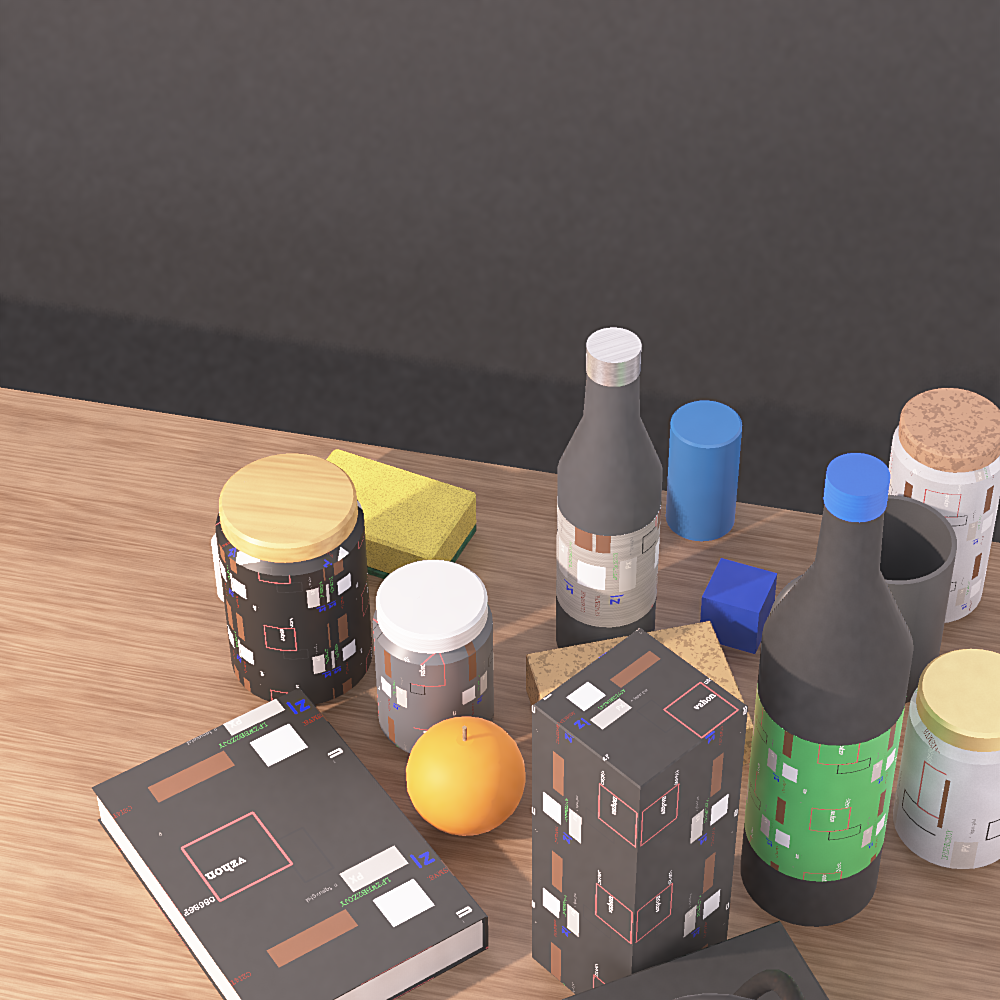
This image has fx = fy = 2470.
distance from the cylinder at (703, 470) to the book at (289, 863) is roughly 0.37 meters
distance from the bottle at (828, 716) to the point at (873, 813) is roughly 0.09 meters
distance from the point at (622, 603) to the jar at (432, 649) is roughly 0.13 meters
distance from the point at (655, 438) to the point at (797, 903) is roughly 0.72 meters
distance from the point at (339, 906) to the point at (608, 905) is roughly 0.17 meters
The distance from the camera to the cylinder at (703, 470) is 1.52 meters.
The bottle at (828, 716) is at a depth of 1.23 meters.
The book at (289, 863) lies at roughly 1.34 meters from the camera.
